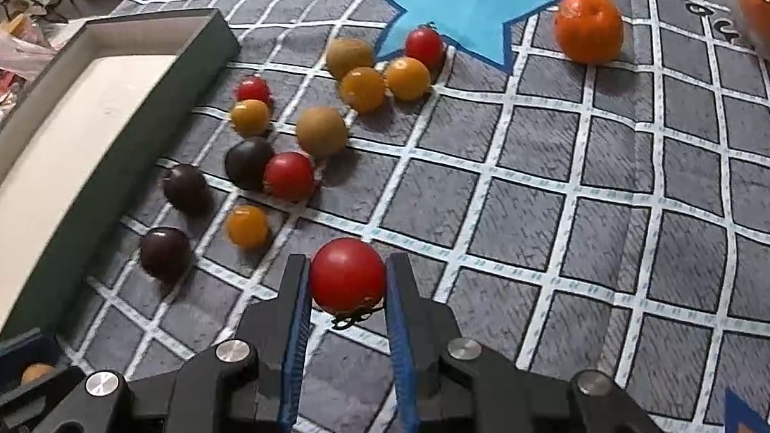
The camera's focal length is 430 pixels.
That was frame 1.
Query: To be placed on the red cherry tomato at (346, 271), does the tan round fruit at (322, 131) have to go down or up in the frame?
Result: down
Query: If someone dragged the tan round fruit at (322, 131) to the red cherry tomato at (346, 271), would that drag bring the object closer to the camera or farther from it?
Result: closer
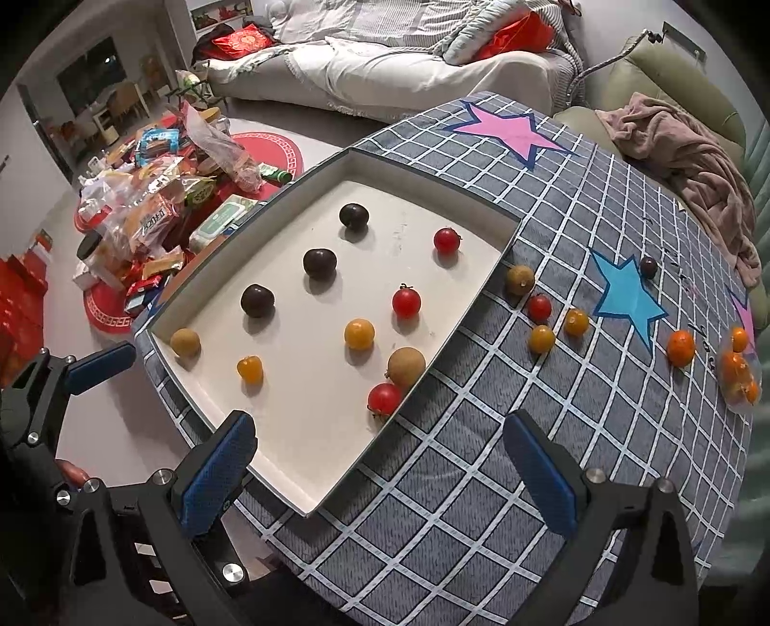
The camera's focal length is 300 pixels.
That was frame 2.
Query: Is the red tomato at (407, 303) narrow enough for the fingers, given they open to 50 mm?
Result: yep
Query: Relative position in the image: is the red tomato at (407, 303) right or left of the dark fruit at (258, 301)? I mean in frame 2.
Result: right
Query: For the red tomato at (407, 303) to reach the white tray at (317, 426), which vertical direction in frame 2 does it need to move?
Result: down
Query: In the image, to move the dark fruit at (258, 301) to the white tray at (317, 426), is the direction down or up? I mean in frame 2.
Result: down
